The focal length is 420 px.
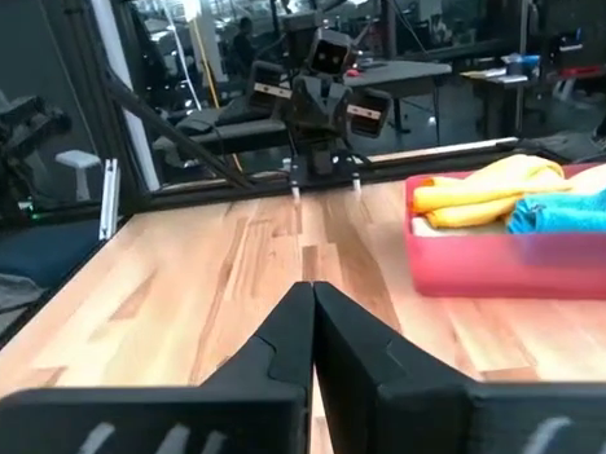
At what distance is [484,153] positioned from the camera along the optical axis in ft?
2.606

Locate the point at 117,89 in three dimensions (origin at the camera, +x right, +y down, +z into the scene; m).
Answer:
(-0.309, -0.228, 0.678)

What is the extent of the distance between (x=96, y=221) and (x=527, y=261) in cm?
71.2

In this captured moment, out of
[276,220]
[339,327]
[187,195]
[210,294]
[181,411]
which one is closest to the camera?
[181,411]

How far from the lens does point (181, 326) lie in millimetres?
417

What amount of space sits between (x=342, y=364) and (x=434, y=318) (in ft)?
1.093

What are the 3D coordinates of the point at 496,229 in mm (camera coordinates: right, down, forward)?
(200, 3, 449)

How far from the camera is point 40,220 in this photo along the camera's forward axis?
2.581 feet

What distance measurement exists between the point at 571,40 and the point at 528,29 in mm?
291

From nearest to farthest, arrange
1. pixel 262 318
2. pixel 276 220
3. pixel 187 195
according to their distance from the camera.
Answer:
pixel 262 318 → pixel 276 220 → pixel 187 195

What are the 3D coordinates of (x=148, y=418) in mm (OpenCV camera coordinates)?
(-13, 16, 34)

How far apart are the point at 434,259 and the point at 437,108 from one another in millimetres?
2990

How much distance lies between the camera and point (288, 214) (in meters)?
0.676

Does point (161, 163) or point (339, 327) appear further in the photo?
point (161, 163)

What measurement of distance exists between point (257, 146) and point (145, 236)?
53.7 centimetres

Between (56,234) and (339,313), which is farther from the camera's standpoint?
(56,234)

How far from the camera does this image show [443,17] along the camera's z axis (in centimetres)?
278.6

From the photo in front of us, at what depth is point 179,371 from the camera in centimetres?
35.6

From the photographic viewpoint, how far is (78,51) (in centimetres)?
65.7

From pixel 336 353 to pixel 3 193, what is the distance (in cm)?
90.5

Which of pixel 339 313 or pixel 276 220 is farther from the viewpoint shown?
pixel 276 220

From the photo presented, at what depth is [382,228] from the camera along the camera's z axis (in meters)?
0.579

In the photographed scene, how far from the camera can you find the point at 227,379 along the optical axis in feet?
0.193
